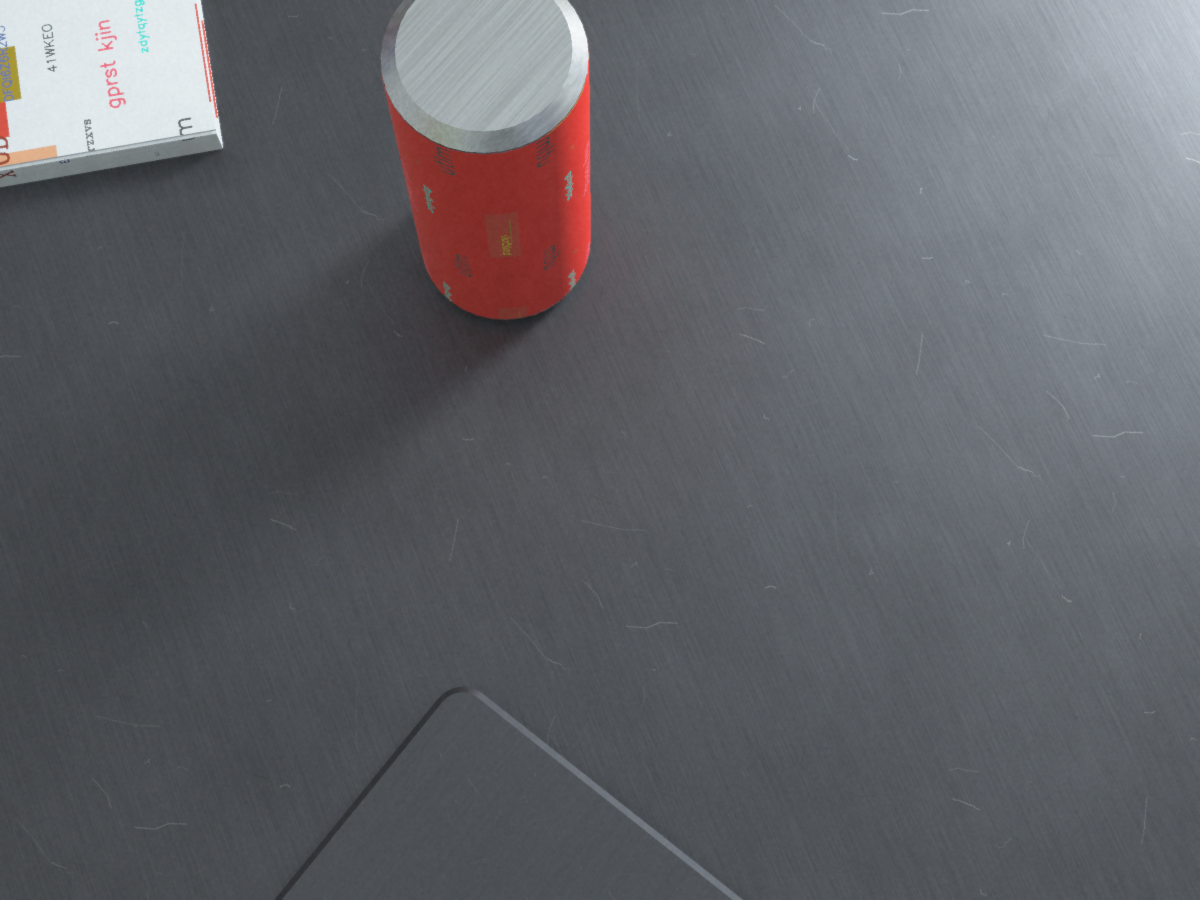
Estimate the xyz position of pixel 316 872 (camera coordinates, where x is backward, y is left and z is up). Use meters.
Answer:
(-0.588, 0.080, -0.120)

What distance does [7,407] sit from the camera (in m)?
0.64

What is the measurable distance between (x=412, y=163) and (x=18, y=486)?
0.572 ft

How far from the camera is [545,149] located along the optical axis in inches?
20.91

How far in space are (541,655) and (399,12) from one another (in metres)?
0.20

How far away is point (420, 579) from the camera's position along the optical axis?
62.4 cm

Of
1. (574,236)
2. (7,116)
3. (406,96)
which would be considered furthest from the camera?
(7,116)

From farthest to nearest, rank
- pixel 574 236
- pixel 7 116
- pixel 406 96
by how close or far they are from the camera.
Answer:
pixel 7 116, pixel 574 236, pixel 406 96

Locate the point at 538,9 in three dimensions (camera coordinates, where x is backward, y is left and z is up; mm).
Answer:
(-528, 16, 112)

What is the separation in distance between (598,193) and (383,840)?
0.21 m

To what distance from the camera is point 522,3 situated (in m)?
0.53

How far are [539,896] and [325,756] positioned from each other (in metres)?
0.08

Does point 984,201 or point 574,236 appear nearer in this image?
point 574,236

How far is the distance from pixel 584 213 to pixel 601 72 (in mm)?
84

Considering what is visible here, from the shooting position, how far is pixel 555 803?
1.948 feet

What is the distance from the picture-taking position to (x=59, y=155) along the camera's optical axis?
0.65m

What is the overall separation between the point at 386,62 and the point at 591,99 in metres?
0.15

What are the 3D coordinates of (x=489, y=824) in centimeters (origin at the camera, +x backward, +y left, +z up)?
(-59.2, 3.2, -10.7)

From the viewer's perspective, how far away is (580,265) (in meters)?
0.64

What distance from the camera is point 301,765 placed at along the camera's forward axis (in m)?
0.61

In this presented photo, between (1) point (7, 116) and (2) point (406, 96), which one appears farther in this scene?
(1) point (7, 116)

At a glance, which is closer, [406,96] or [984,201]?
[406,96]

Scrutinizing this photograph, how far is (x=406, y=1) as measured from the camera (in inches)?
20.91
